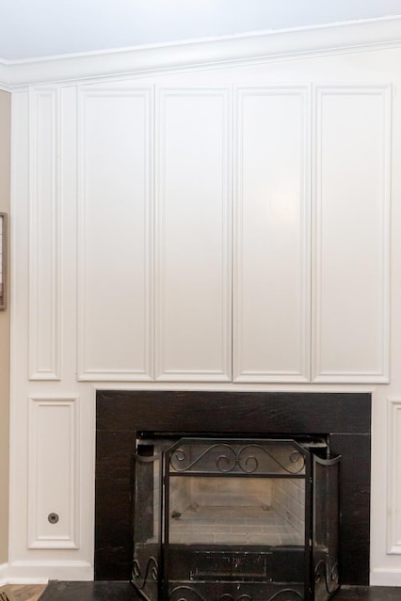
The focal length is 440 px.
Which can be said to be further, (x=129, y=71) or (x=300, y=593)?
(x=129, y=71)

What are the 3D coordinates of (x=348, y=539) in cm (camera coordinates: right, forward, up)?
(72, 204, -115)

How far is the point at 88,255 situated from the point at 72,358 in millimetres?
521

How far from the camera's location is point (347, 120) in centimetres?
214

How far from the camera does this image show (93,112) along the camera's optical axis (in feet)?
7.49

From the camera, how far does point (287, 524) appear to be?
1.97 meters

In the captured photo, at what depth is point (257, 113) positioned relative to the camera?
218 centimetres

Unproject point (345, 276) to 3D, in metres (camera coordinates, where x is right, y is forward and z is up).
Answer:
(0.70, 2.11, 0.11)

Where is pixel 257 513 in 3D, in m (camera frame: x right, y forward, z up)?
(0.27, 2.02, -1.00)

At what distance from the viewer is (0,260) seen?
2.27 metres

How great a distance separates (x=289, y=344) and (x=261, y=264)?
16.2 inches

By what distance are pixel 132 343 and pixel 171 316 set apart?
0.78ft

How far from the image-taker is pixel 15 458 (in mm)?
2265

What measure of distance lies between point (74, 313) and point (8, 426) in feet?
2.16

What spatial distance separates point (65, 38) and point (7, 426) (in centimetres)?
188

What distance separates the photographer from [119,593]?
2050 mm

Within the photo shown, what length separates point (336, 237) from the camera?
2.12 metres

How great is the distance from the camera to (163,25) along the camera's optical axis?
2080mm

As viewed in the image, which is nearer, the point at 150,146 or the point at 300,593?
the point at 300,593

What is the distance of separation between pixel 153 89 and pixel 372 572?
2.58m

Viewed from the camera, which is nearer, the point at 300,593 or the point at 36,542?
the point at 300,593
